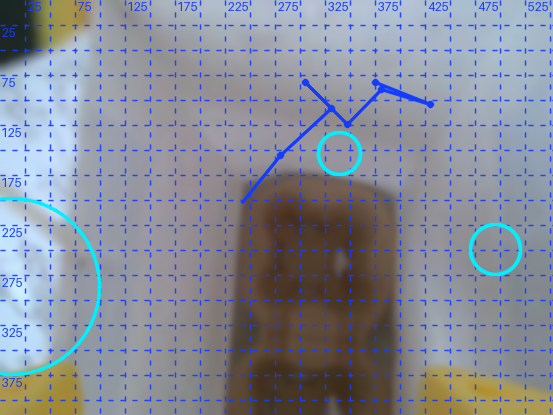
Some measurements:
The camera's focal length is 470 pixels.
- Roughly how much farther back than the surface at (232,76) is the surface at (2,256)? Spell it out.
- two hundred twelve millimetres
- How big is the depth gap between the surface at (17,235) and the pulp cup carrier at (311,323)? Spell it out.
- eighty-six millimetres
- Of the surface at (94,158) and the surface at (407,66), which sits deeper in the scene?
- the surface at (407,66)
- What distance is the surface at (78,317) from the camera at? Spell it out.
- one hundred twenty-five millimetres
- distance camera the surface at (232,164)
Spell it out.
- two hundred eighty-seven millimetres
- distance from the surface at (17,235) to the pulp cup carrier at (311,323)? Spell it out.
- two hundred seventy-two millimetres
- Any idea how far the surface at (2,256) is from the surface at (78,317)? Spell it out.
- three hundred twenty-seven millimetres
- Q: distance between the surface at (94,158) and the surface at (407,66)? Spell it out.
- one hundred ten millimetres
